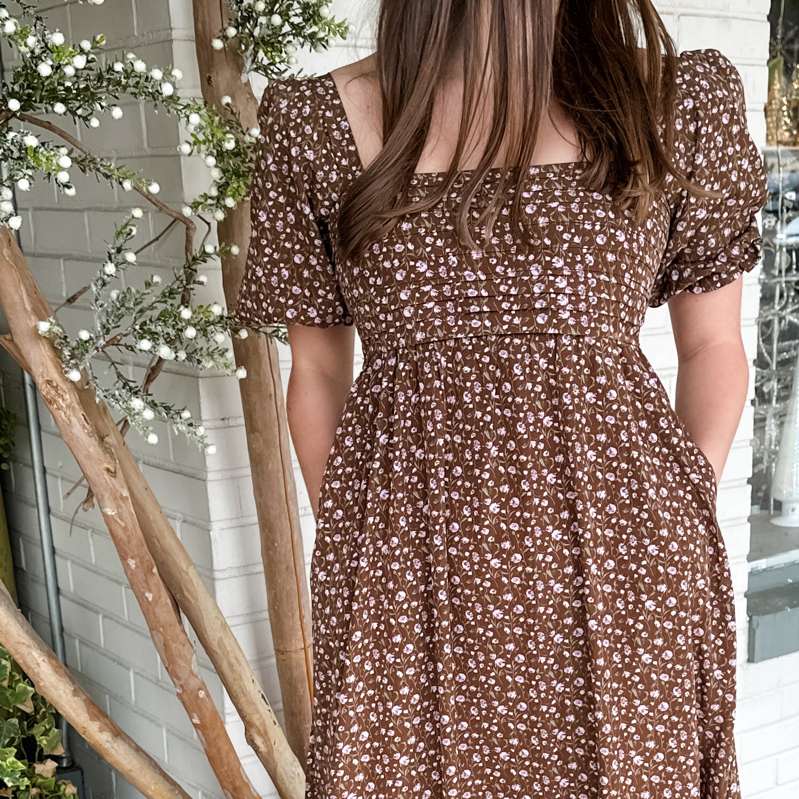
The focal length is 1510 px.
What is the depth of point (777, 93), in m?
3.150
